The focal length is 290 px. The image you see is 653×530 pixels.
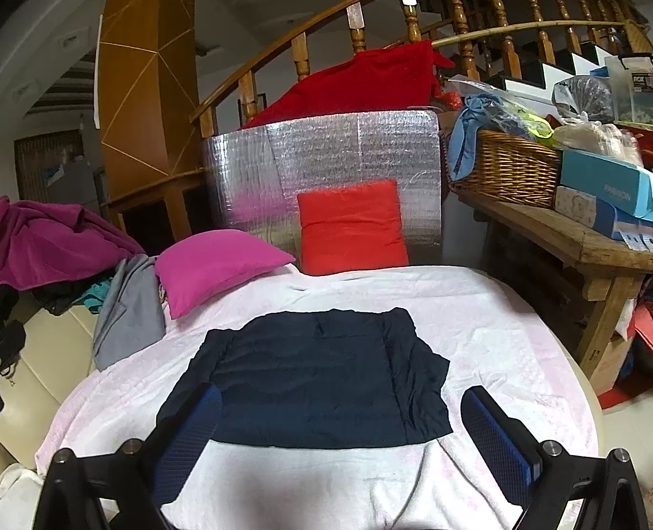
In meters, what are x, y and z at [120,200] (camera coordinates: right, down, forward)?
(-0.838, -0.286, 0.945)

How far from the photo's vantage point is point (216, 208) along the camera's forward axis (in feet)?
3.932

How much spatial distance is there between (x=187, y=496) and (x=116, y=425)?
0.261 m

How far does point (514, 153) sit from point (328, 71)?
798 millimetres

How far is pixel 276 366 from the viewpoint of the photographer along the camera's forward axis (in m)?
0.510

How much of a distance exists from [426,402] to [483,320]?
33.5cm

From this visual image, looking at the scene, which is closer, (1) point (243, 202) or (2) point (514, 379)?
(2) point (514, 379)

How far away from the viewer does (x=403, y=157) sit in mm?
1072

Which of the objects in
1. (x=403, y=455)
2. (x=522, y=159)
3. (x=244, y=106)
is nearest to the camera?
(x=403, y=455)

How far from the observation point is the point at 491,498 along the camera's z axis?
0.244 metres

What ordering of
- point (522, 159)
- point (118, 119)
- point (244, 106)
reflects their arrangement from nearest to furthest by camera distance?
1. point (522, 159)
2. point (118, 119)
3. point (244, 106)

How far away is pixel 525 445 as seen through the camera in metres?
0.057

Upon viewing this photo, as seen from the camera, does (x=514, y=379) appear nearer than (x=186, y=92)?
Yes

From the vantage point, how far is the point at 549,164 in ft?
1.864

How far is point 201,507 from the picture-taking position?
28.2 centimetres

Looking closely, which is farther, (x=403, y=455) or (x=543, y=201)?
(x=543, y=201)

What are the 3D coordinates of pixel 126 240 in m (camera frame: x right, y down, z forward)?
(-0.693, -0.101, 0.828)

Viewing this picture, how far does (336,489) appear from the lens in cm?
31.0

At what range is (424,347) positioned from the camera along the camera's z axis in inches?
21.19

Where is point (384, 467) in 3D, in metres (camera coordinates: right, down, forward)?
(0.082, 0.286, 0.331)

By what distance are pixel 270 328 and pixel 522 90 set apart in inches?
47.00

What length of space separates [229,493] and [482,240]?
1407mm

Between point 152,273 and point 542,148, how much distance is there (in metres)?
1.211
